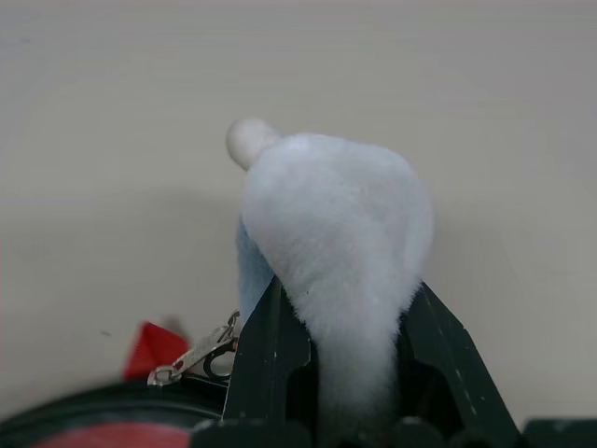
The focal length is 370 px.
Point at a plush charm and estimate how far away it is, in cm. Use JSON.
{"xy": [337, 217], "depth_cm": 6.7}
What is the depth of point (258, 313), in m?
0.067
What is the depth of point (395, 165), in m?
0.074
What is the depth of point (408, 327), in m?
0.063
